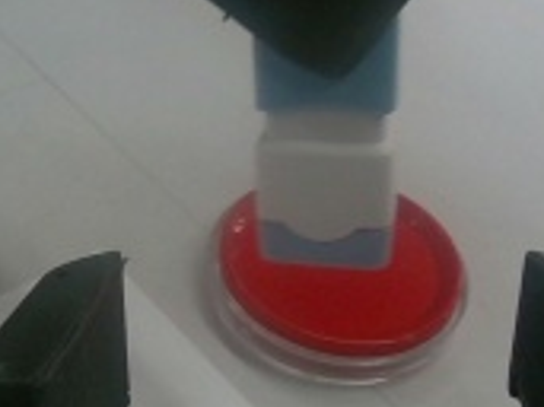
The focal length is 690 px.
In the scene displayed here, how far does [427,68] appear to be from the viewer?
0.338 meters

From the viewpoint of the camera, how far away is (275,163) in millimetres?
118

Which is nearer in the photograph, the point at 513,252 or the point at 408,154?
the point at 513,252

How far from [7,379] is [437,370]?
0.156m

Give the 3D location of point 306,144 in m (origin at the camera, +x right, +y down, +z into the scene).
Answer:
(0.006, -0.010, 0.116)

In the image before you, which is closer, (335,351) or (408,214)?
(335,351)

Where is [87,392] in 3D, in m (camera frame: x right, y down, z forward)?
(-0.022, 0.022, 0.080)

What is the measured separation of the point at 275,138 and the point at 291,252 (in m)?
0.022

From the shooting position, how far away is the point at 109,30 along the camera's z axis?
13.00 inches

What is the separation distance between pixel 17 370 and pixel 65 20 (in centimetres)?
29.1

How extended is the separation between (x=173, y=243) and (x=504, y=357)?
110 mm

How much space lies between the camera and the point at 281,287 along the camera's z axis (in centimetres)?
20.1

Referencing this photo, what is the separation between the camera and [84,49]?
1.032 feet

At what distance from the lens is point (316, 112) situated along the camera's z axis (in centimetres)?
11.5

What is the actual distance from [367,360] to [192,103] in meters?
0.148

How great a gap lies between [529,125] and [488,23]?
0.097 m

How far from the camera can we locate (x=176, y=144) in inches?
10.59

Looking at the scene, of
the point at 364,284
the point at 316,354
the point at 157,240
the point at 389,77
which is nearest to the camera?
the point at 389,77

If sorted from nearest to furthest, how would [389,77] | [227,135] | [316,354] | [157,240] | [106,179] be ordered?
[389,77] → [316,354] → [157,240] → [106,179] → [227,135]

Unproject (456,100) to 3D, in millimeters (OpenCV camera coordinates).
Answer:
(83, -46, 319)

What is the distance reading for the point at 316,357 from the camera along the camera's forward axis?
185 mm

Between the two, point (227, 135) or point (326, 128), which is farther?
point (227, 135)

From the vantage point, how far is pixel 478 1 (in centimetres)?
40.3
